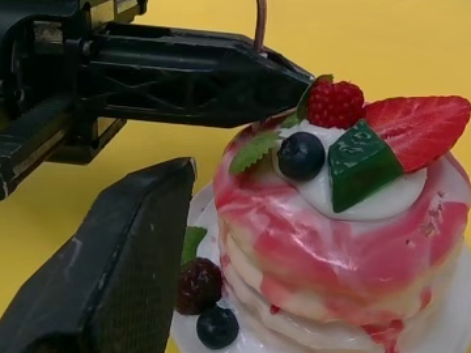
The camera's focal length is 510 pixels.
The width of the raspberry is 1.8 cm.
Straight-line distance, the strawberry to the cake: 3.8 cm.
The distance between the lens and the strawberry is 15.4 cm.
